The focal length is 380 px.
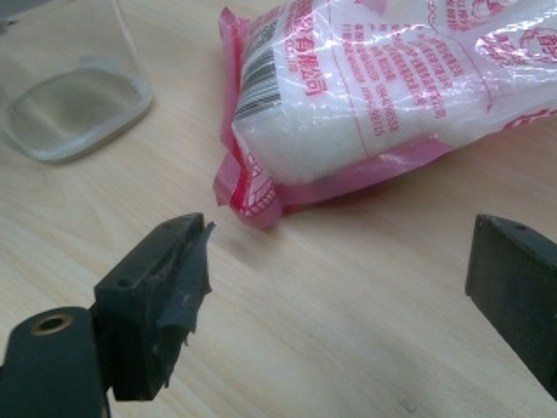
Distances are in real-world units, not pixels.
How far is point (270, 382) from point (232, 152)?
0.267 ft

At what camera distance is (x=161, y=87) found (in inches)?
8.69

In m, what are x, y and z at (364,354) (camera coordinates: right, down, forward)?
(0.029, 0.049, 0.127)

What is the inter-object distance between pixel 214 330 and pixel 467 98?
118mm

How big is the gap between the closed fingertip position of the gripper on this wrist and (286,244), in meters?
0.045

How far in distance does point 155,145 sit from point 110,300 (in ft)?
0.459

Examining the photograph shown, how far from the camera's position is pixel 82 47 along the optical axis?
0.170 m

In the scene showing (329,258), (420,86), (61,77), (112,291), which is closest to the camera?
(112,291)

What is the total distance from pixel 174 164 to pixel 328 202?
0.249ft

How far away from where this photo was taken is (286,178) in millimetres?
147

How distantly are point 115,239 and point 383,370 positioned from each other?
0.382 feet

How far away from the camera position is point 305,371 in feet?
0.411

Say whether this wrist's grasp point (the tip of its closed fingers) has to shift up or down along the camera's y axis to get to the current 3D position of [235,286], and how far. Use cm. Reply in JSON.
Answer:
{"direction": "down", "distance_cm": 2.3}

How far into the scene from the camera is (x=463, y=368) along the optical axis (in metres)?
0.122

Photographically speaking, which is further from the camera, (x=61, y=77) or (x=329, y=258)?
(x=61, y=77)

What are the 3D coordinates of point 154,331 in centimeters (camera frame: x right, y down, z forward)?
(-2.2, 2.2, 6.8)

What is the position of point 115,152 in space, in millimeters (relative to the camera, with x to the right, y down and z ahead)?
(-80, -28, 191)

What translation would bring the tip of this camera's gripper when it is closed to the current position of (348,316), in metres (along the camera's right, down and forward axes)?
(0.010, 0.032, 0.024)

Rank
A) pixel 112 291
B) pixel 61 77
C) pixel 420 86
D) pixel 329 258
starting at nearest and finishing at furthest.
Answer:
pixel 112 291
pixel 420 86
pixel 329 258
pixel 61 77

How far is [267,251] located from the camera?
15.3 centimetres

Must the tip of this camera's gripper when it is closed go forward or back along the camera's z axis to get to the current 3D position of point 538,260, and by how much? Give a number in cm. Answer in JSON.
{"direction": "back", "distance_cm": 4.1}

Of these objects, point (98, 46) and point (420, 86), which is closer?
point (420, 86)

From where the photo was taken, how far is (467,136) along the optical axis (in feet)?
0.417

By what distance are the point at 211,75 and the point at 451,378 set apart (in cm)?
19.5

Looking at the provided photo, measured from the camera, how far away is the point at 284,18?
16.0 cm

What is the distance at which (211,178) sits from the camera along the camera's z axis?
177mm

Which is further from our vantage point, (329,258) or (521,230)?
(329,258)
